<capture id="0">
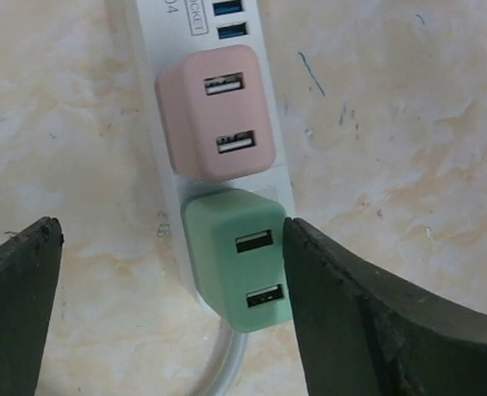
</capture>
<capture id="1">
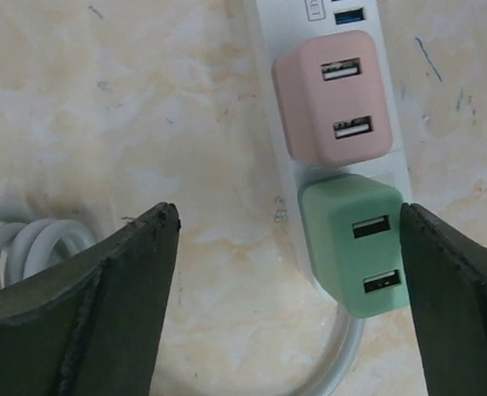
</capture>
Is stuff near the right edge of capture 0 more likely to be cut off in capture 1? yes
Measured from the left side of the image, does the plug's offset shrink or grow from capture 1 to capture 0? shrink
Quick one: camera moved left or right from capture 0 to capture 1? left
